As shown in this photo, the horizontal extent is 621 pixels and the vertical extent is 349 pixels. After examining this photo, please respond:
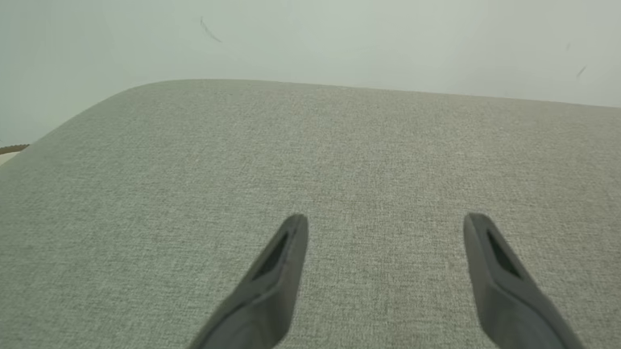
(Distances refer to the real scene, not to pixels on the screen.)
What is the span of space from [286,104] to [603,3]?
46.0 centimetres

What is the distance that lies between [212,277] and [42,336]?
0.076 m

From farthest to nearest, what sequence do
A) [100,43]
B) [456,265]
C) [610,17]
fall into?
[100,43]
[610,17]
[456,265]

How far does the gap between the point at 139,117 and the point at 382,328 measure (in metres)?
0.297

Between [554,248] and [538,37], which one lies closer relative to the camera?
[554,248]

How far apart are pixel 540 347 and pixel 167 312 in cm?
17.5

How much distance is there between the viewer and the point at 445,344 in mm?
164

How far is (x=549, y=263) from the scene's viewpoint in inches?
7.53

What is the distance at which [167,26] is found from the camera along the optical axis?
605mm

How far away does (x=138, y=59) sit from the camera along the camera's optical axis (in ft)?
2.094

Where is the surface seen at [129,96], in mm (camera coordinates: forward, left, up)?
(447, 188, 81)

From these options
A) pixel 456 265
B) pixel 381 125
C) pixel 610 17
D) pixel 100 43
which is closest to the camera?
pixel 456 265

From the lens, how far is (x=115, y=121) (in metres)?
0.377

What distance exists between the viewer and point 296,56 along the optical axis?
59.1 centimetres

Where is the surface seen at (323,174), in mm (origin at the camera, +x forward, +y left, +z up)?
(270, -9, 0)

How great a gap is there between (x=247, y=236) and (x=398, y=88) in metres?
0.429

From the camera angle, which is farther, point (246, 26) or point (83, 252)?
point (246, 26)

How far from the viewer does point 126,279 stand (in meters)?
0.212

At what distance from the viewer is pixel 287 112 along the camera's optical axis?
36.3 cm

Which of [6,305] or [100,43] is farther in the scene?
[100,43]

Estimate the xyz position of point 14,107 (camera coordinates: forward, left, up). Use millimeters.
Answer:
(726, 487, 111)

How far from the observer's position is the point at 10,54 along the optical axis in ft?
2.219

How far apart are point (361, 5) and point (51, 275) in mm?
470
